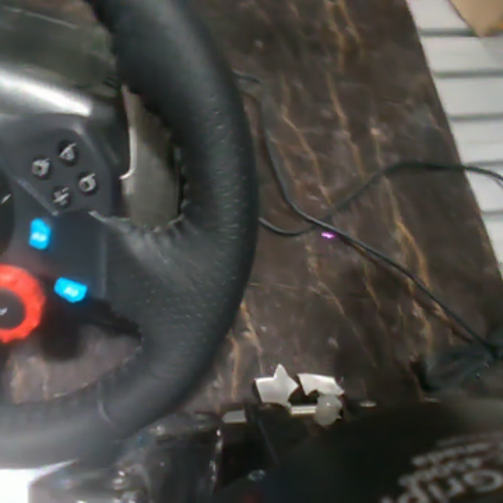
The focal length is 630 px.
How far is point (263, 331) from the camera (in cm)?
45.1
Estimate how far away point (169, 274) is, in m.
0.264
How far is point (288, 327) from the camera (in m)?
0.456
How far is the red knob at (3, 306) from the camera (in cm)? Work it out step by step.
Physical size ≈ 3.6 cm
Edges: (3, 266), (3, 341)
Apparent size = 341 − 266 = 75 px
Distance = focal length × physical size ÷ apparent size = 630 × 3.6 ÷ 75 = 30.2 cm
